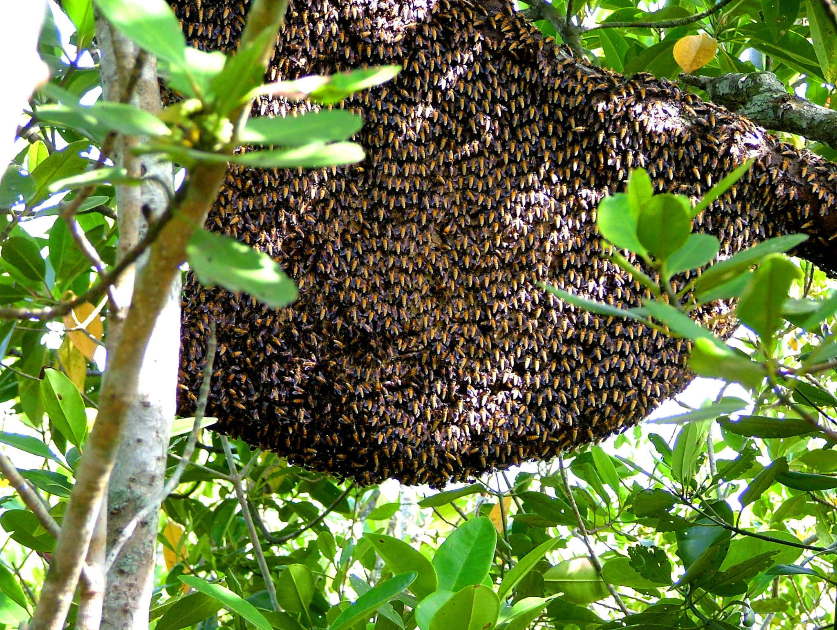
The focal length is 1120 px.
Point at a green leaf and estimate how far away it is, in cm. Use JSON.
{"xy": [302, 128], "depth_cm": 85.4}
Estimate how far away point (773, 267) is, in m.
0.983
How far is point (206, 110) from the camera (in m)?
0.862
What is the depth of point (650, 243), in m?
1.016
